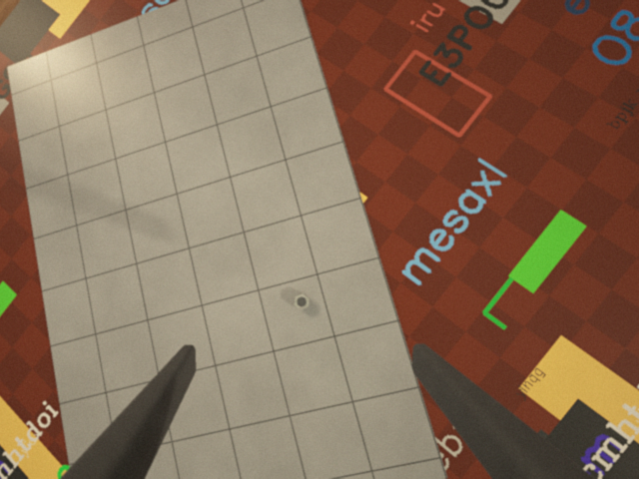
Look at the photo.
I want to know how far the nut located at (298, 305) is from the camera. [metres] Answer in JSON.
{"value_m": 0.243}
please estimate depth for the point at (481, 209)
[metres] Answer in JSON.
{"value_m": 0.251}
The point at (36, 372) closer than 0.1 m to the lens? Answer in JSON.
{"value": false}
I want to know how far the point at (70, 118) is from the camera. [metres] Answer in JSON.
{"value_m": 0.274}
